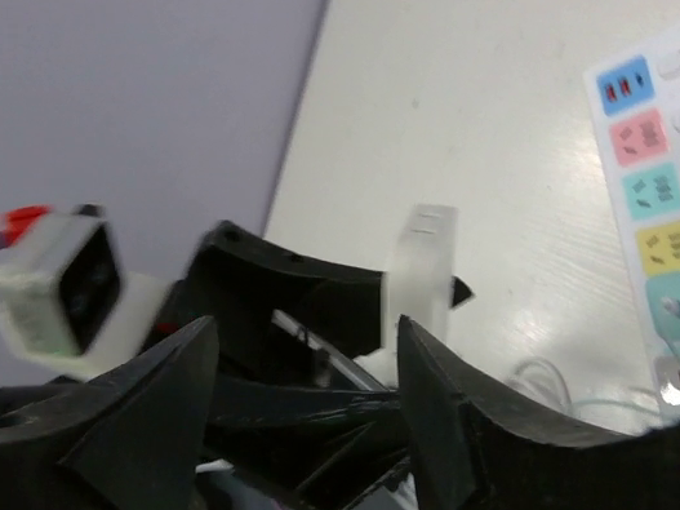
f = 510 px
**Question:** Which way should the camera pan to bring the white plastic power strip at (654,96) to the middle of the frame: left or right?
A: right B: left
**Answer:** A: right

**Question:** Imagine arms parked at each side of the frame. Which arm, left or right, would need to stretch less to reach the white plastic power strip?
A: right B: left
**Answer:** A: right

